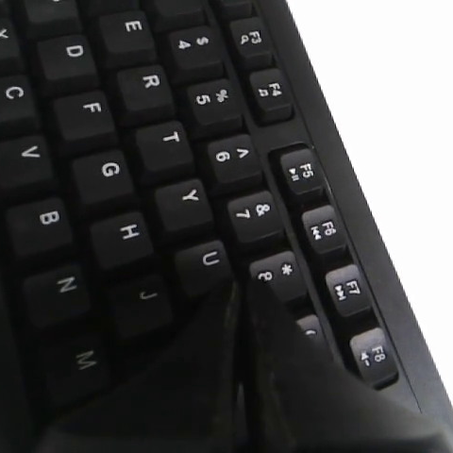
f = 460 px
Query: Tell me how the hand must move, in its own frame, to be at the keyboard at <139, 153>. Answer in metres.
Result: 0.029 m left, 0.041 m up, 0.031 m forward
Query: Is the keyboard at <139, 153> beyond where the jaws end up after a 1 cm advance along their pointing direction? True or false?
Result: true
